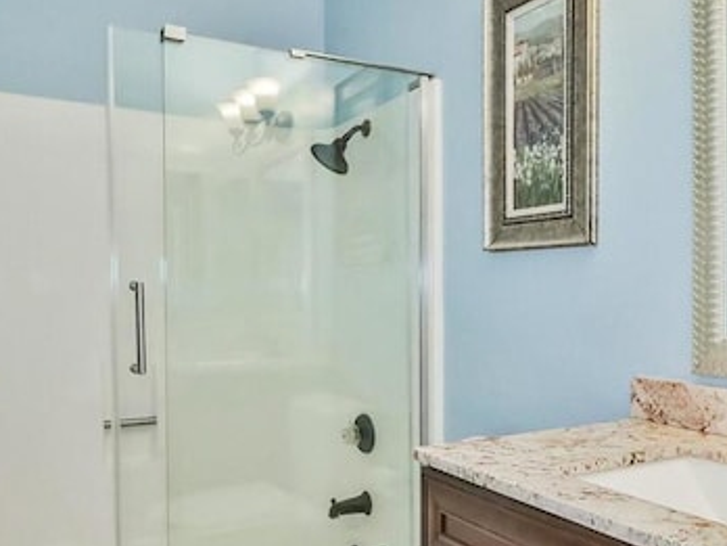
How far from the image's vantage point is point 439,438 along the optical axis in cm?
223

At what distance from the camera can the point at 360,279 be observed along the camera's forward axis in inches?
95.5

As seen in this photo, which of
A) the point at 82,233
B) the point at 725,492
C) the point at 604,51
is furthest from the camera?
the point at 82,233

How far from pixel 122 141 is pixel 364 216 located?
0.81 meters

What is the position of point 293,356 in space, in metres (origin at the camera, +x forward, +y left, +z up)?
(2.42, 0.22, -0.28)

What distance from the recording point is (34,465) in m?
2.49

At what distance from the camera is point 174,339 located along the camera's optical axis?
2.23 meters

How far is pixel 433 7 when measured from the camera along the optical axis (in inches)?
88.2

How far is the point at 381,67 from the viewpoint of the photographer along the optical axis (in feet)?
7.52

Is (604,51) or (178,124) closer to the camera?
(604,51)

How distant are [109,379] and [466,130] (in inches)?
58.4

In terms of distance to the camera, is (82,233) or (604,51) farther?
(82,233)

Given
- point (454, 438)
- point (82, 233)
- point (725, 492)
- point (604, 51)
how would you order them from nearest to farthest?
1. point (725, 492)
2. point (604, 51)
3. point (454, 438)
4. point (82, 233)

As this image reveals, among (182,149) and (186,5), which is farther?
(186,5)

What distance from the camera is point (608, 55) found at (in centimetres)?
158

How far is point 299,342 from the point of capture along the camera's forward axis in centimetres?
243

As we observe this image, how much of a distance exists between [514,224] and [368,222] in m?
0.68

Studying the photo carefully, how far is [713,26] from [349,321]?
1.47m

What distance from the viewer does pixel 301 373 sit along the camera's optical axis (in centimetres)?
244

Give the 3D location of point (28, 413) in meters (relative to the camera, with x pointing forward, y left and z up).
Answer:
(2.50, 1.08, -0.46)

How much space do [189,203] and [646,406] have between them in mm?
1450

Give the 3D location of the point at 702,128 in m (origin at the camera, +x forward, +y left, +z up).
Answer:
(1.35, -0.67, 0.28)

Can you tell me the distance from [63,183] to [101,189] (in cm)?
11
